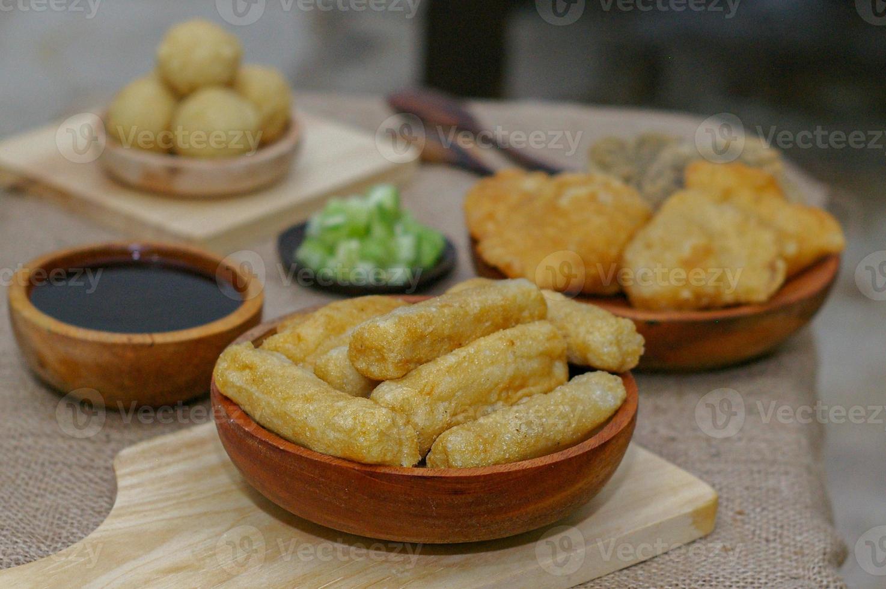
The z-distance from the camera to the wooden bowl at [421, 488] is 57.4 cm.
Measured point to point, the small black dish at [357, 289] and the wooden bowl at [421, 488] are 28.8 cm apart.
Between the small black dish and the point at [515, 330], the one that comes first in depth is the point at [515, 330].
